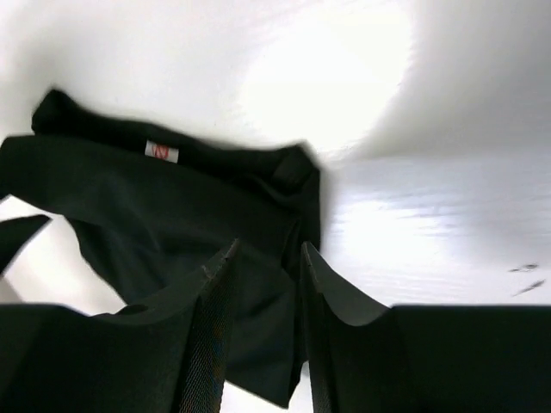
How far are the small white tag located at 162,153 and the surface at 356,193 from each other?
Straight line: 127 mm.

The small white tag located at 162,153 or the surface at 510,163, farther from camera?
The small white tag located at 162,153 is the farther one.

Say which is nearer to the lens: the surface at 404,202 or the black t-shirt located at 172,211.
That's the surface at 404,202.

Which has the larger depth value, the surface at 356,193 or the surface at 294,29?
That's the surface at 356,193.

Please report the distance between the lens and the surface at 426,49.
Around 130 mm.

At what distance from the camera does the surface at 258,119 appear?
Its depth is about 183 mm.

how far is the surface at 318,167 from the black t-shirt located at 172,211 in real life
Straight line: 89 mm.

